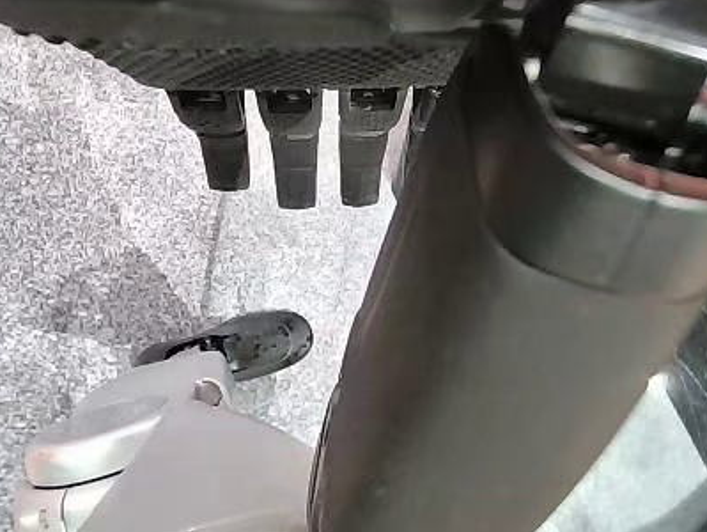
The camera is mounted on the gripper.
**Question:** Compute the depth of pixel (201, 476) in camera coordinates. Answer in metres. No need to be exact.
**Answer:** 0.19 m

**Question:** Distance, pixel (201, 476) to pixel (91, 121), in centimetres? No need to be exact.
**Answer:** 49 cm

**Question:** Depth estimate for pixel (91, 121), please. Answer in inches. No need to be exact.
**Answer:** 22 in

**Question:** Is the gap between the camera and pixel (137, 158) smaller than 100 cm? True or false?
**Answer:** true

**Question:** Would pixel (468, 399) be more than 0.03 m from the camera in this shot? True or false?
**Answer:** true

